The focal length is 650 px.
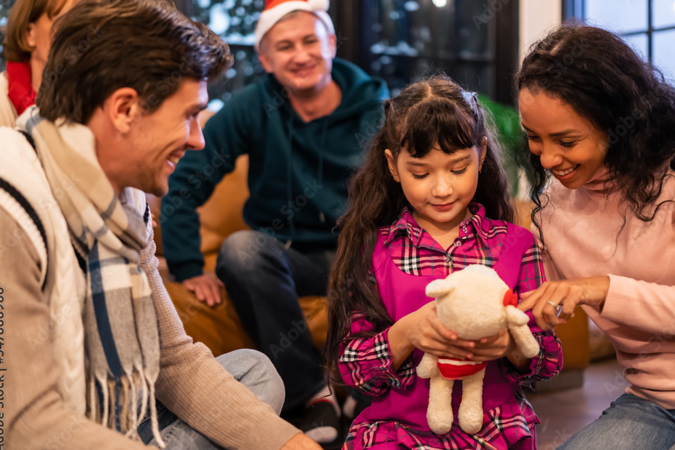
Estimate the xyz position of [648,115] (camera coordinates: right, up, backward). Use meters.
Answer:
(0.61, 0.22, -1.27)

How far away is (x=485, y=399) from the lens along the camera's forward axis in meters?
1.18

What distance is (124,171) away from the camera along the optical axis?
38.1 inches

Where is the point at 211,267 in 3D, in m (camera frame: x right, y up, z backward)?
(-0.47, -0.16, -2.42)

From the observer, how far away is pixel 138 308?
0.99 m

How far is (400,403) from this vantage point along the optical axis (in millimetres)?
1199

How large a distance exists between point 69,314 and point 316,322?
1.22 metres

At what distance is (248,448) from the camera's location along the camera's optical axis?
106cm

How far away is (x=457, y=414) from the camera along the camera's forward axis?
46.1 inches

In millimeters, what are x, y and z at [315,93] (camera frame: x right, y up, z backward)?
(-80, 472, -2318)

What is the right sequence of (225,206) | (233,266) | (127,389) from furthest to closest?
(225,206) → (233,266) → (127,389)

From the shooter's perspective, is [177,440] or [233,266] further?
[233,266]

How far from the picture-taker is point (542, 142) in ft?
4.17

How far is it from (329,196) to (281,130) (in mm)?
290

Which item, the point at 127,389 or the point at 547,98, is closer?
the point at 127,389

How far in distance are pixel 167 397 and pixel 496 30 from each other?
3348 millimetres

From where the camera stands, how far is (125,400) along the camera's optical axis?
3.17 feet

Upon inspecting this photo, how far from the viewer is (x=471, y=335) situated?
40.0 inches

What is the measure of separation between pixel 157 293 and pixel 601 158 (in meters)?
0.88

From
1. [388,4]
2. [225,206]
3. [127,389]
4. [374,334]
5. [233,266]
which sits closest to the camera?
[127,389]

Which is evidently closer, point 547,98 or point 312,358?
point 547,98

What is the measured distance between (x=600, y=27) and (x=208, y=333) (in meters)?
1.37

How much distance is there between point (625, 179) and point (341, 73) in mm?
1337
